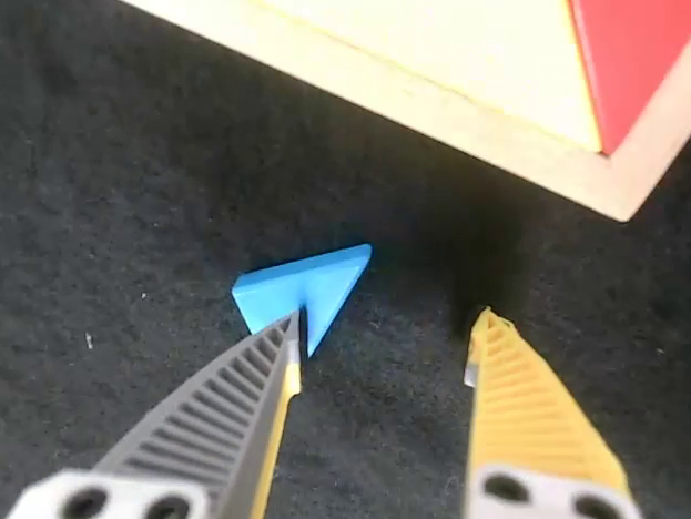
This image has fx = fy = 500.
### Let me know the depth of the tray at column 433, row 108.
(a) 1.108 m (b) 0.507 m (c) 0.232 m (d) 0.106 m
d

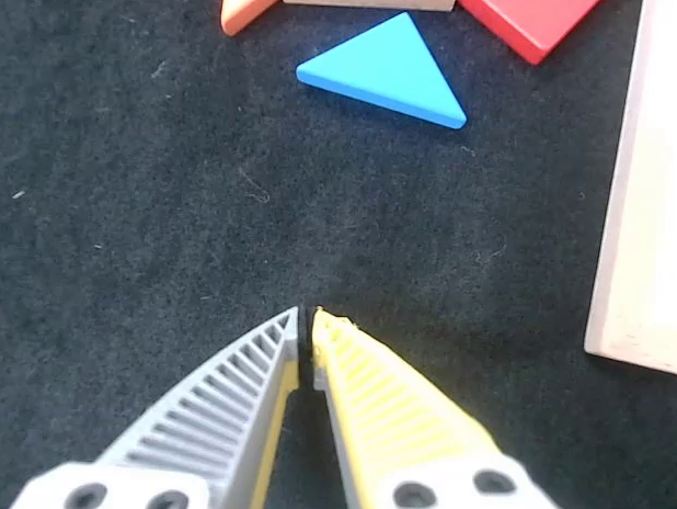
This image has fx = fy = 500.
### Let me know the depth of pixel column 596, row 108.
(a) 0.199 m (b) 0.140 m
b

